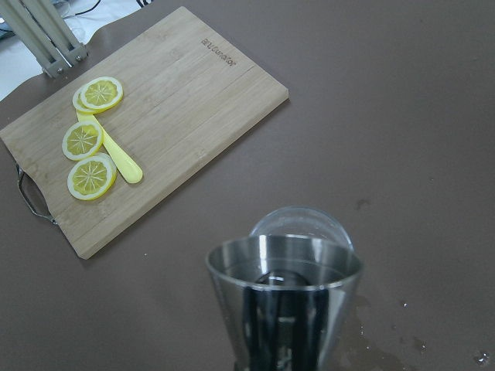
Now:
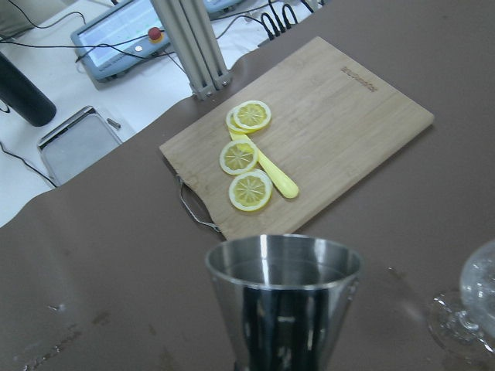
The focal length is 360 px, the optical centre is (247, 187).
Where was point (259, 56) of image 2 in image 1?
[120, 28]
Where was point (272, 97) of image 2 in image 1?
[127, 72]
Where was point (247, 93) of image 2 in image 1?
[101, 69]
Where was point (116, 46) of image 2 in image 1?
out of view
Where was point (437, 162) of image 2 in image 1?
[289, 139]
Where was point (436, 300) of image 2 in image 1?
hidden
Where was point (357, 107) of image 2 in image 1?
[213, 83]
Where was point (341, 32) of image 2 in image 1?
[209, 2]
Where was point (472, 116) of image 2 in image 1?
[328, 90]
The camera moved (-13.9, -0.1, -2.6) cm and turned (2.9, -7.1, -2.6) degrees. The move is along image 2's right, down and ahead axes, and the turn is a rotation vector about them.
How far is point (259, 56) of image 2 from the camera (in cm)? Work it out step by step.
Same point in image 1: (120, 28)
Lens distortion: small
Without the rotation = (120, 28) rotated by (-2.9, 7.1, 2.6) degrees = (177, 50)
Shift in x = 177 - 259 = -82 px
Pixels from centre = 177 - 247 = -70 px
Depth = (focal length * move right - pixels from centre * move ahead) / shift = (360 * (-13.9) - (-70) * (-2.6)) / (-82) = (-5004 - 182) / (-82) = -5186 / (-82) = 63.2 cm
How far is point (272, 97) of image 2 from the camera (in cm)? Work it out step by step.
Same point in image 1: (127, 72)
Lens distortion: small
Without the rotation = (127, 72) rotated by (-2.9, 7.1, 2.6) degrees = (181, 91)
Shift in x = 181 - 272 = -91 px
Pixels from centre = 181 - 247 = -66 px
Depth = (focal length * move right - pixels from centre * move ahead) / shift = (360 * (-13.9) - (-66) * (-2.6)) / (-91) = (-5004 - 171.6) / (-91) = -5175.6 / (-91) = 56.9 cm
